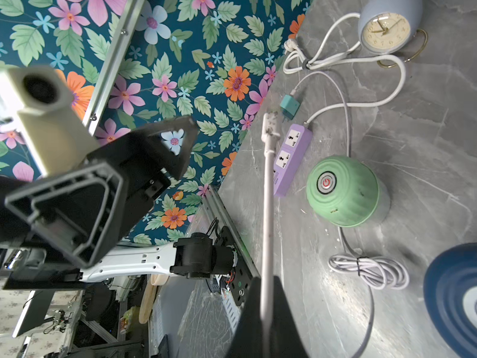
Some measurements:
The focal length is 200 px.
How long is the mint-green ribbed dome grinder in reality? 4.7 inches
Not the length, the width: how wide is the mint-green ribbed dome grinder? 3.1 inches
